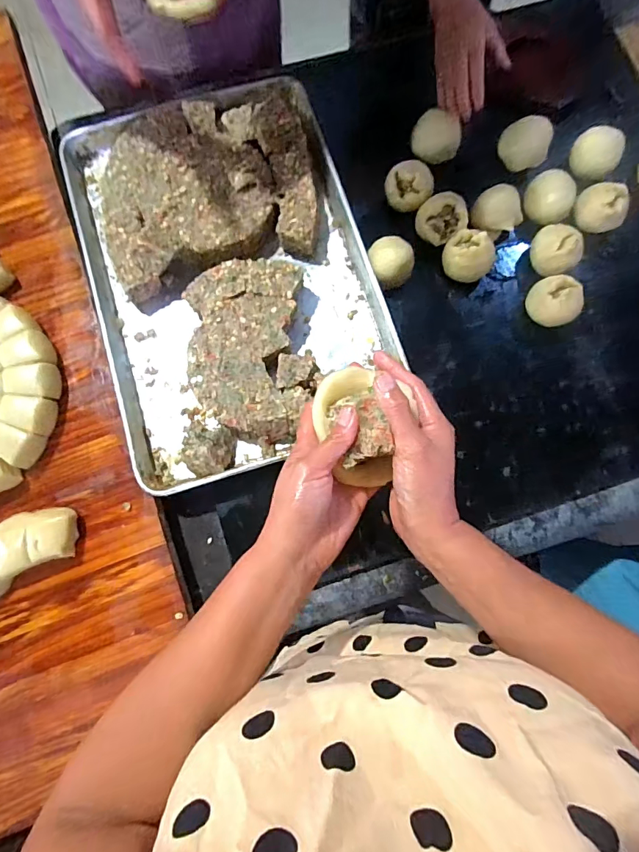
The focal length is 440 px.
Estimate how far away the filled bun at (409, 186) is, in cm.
69.3
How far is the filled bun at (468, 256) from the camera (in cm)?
66.7
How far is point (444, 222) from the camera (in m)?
0.653
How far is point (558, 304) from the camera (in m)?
0.625
